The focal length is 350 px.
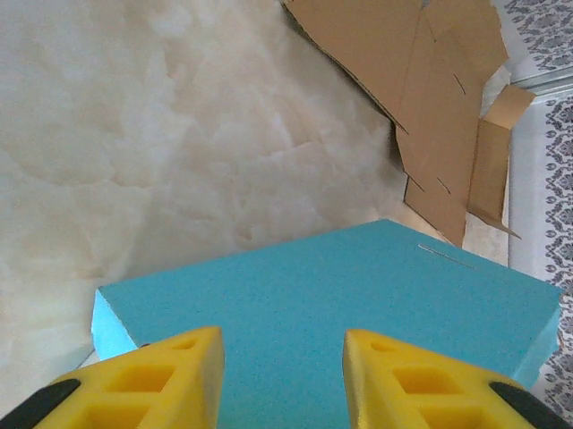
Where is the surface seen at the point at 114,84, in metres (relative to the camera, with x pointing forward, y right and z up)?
(0.165, -0.079, 0.063)

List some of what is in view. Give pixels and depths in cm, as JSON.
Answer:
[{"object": "brown cardboard", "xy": [430, 107], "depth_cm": 38.5}, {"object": "paper box", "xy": [358, 305], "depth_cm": 16.4}]

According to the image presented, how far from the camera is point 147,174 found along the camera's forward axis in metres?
0.18

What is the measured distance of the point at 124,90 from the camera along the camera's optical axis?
16.9 cm

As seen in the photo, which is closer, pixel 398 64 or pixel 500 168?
pixel 398 64

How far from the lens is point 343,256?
0.705ft

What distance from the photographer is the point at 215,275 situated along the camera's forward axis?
17.0 centimetres

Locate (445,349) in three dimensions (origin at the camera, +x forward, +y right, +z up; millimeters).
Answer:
(140, 66, -53)

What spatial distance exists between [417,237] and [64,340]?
0.23 metres

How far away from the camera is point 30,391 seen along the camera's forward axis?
0.14 meters

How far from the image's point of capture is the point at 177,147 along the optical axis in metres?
0.19

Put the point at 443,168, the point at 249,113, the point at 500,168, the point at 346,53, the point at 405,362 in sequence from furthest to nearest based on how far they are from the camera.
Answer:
1. the point at 500,168
2. the point at 443,168
3. the point at 346,53
4. the point at 249,113
5. the point at 405,362

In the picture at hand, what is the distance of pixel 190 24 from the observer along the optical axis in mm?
193

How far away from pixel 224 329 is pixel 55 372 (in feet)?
0.26

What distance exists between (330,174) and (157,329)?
0.594ft

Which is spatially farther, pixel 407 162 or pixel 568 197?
pixel 568 197

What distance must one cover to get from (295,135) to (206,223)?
94 millimetres

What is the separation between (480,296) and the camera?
0.610 ft
